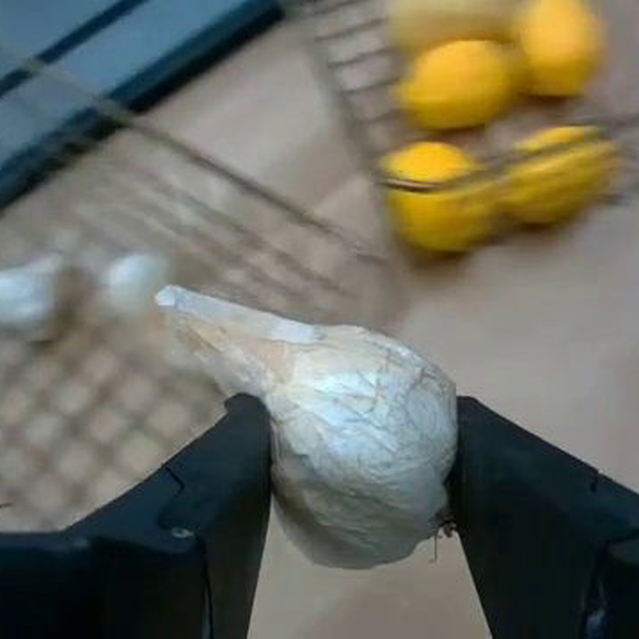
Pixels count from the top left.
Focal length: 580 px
If the centre marker had to be moved to sit on the white garlic bulb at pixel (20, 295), should the marker go right or left? -> left
From the camera's view, which side of the yellow lemon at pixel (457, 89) faces away from the white garlic bulb, left or right, so a sideways reach there won't hit the white garlic bulb? -> right
Would the yellow lemon survive a crop that discards the right half of the image? -> no
